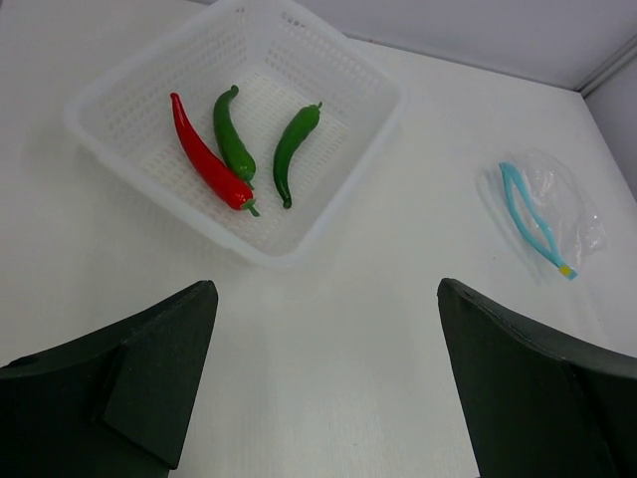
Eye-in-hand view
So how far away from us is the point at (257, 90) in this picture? ~56.3 cm.
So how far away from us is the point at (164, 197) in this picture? ~34.0 cm.
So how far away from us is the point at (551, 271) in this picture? ~61.4 cm.
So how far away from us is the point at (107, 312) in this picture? ~37.9 cm.
